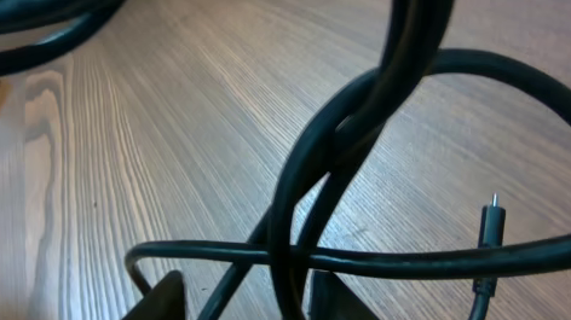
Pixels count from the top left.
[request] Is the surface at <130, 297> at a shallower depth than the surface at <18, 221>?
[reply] Yep.
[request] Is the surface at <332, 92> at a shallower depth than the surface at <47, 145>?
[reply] Yep.
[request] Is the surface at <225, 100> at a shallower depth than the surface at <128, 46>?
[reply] Yep.
